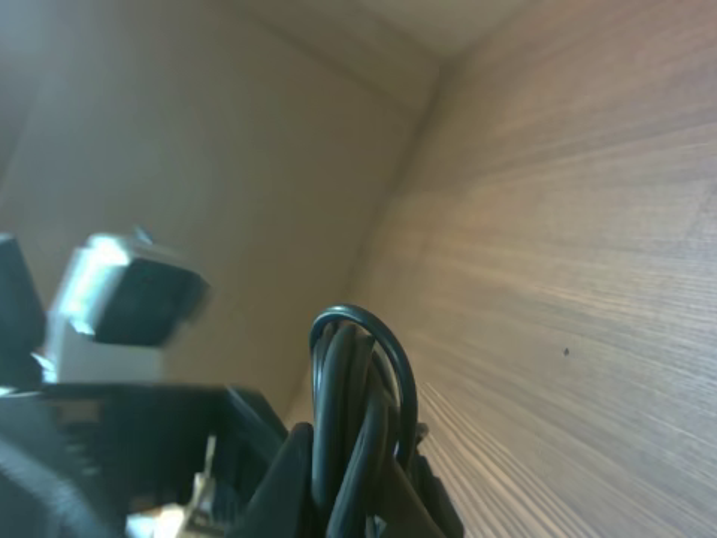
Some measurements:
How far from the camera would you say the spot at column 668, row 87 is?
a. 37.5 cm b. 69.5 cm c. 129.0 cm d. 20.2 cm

a. 37.5 cm

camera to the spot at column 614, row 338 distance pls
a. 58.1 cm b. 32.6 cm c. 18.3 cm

b. 32.6 cm

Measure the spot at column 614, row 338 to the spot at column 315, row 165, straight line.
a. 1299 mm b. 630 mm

b. 630 mm

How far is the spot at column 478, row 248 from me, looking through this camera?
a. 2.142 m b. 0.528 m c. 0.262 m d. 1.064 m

b. 0.528 m

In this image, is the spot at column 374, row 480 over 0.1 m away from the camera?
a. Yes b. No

b. No

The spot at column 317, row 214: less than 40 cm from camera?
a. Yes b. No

b. No

